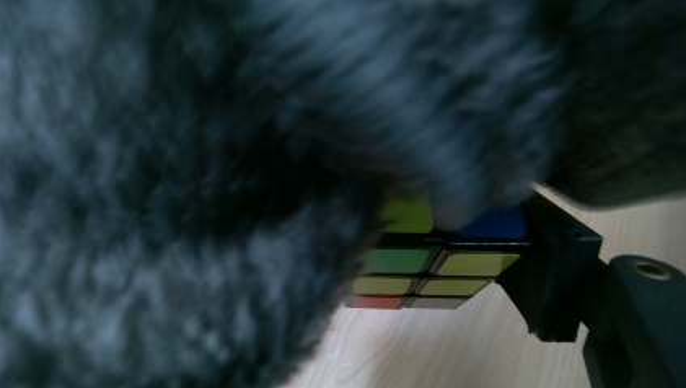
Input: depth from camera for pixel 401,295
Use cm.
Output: 11.0 centimetres
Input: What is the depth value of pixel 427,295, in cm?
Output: 11.0 centimetres
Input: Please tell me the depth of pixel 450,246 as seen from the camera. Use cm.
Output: 8.1 centimetres
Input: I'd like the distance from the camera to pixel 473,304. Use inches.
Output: 6.8 inches
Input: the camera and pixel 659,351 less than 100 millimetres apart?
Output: yes
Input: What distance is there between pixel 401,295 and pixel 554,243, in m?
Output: 0.048 metres
